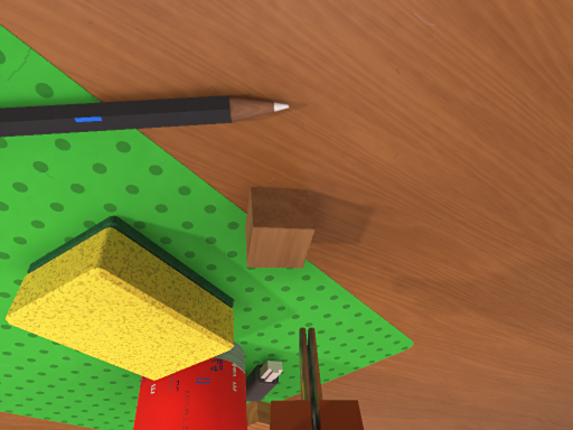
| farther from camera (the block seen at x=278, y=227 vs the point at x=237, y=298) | the point at x=237, y=298 |
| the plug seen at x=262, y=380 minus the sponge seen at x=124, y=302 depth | 4.6 inches |
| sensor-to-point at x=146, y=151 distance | 5.6 inches |
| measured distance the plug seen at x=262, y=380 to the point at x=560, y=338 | 9.8 inches |
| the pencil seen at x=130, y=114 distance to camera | 4.8 inches |
